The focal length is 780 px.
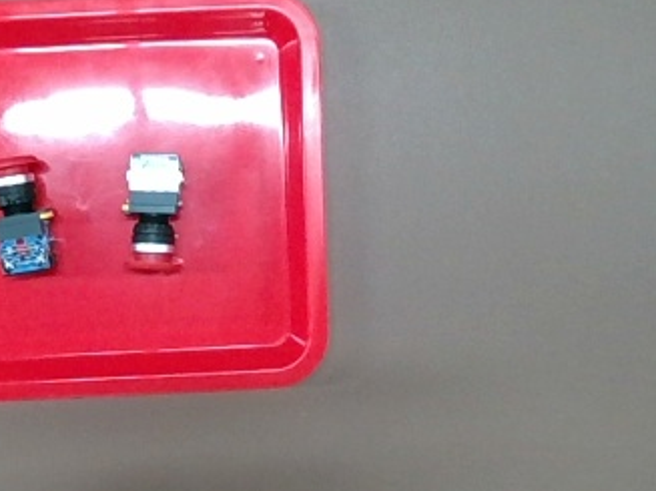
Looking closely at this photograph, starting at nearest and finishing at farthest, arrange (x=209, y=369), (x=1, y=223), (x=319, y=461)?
1. (x=1, y=223)
2. (x=209, y=369)
3. (x=319, y=461)

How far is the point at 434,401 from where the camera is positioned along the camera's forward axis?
0.577 m

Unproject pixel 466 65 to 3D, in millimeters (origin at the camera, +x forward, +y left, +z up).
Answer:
(571, -93, 122)

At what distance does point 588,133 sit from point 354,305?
0.666 feet

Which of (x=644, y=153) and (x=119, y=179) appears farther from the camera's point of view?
(x=644, y=153)

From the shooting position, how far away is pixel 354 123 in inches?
22.07

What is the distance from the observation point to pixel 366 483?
572 mm

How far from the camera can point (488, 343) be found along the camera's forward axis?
58.2cm

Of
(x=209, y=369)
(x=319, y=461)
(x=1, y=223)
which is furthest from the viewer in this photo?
(x=319, y=461)

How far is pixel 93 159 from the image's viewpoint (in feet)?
1.749

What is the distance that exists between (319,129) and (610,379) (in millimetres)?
285

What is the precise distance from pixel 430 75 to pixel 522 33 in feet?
0.227

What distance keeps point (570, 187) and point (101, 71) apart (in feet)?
1.111

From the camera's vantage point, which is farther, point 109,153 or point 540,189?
point 540,189

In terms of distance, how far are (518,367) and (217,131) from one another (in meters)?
0.277

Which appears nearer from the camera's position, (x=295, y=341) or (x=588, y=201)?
(x=295, y=341)

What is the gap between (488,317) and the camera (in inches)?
22.87

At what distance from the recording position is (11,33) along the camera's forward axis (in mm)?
508

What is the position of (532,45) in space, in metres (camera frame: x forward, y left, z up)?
(0.577, -0.138, 0.136)

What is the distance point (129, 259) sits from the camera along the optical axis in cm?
53.9

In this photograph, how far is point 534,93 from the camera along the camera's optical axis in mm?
579

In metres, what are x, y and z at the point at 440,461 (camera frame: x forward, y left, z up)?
(0.580, -0.083, -0.162)

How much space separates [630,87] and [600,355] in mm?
191
